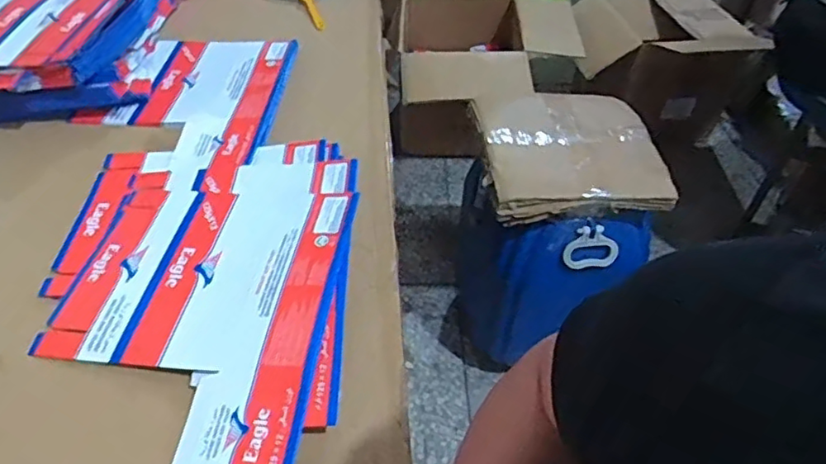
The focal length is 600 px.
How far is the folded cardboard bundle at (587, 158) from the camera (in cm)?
113.2
